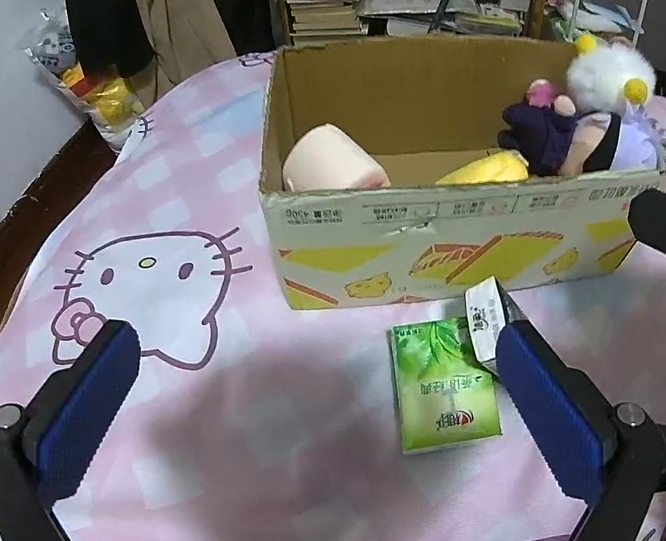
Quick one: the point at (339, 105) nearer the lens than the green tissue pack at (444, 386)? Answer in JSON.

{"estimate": false}

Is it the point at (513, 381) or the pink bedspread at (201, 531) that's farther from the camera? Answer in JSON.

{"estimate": "pink bedspread at (201, 531)"}

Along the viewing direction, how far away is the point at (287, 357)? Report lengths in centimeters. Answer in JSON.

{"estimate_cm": 25.6}

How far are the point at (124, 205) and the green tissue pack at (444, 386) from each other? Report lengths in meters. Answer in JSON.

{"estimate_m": 0.311}

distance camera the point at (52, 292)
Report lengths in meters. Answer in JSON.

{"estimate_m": 0.302}

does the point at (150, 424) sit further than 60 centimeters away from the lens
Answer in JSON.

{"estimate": false}

